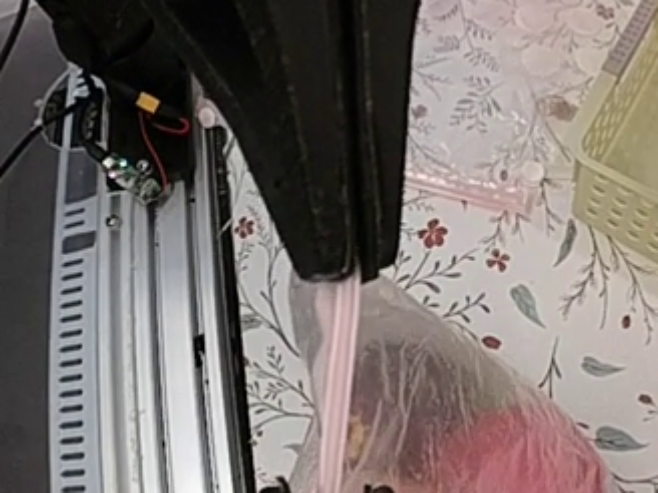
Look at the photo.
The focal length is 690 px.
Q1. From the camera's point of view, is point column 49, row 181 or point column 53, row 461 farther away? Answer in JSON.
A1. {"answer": "point column 49, row 181"}

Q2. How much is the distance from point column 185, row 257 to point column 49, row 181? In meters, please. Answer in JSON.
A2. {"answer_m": 0.151}

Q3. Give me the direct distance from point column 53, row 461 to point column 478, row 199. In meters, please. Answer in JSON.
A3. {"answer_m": 0.333}

